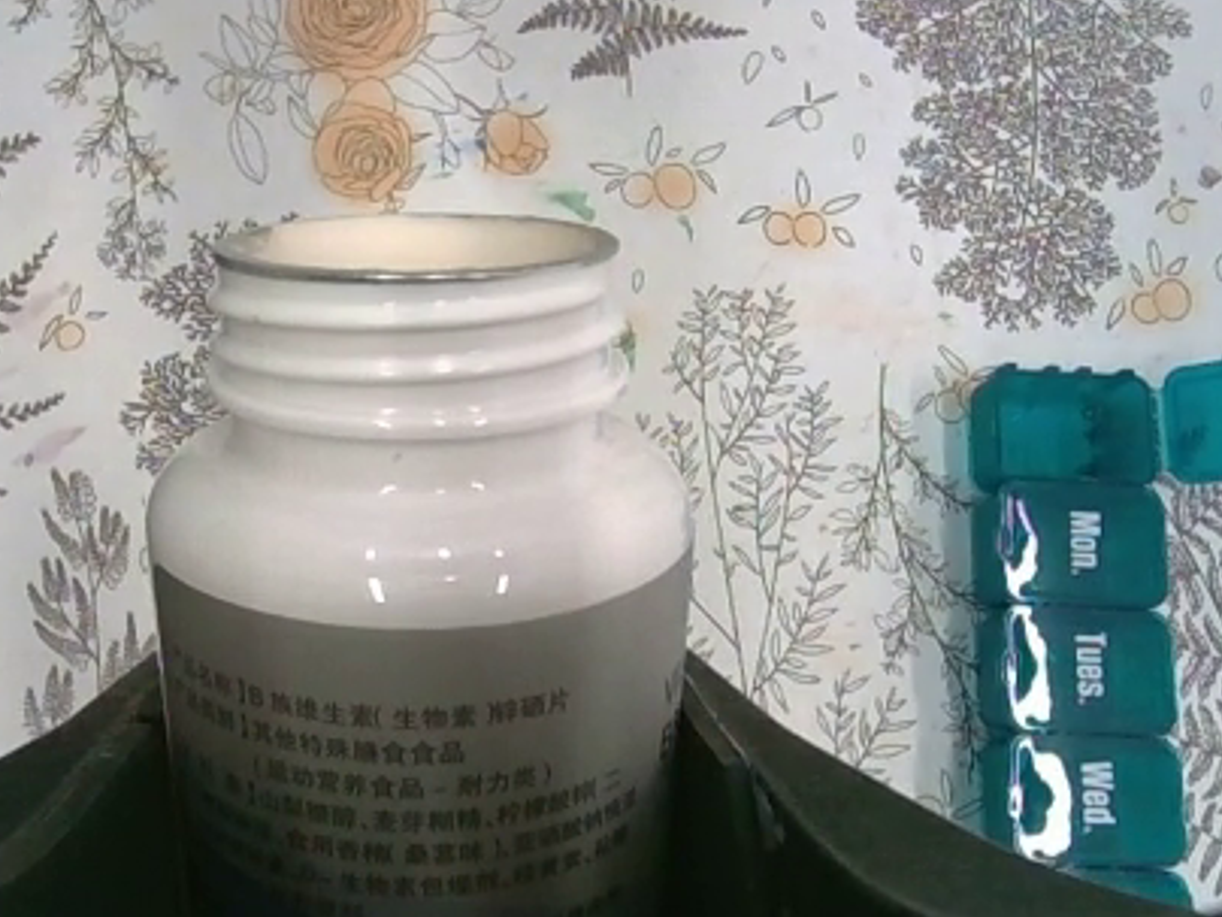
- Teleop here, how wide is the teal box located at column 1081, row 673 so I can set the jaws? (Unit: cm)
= 2.8
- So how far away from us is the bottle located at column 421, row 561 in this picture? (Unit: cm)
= 9.0
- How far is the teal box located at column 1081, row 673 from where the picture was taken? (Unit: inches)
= 10.5
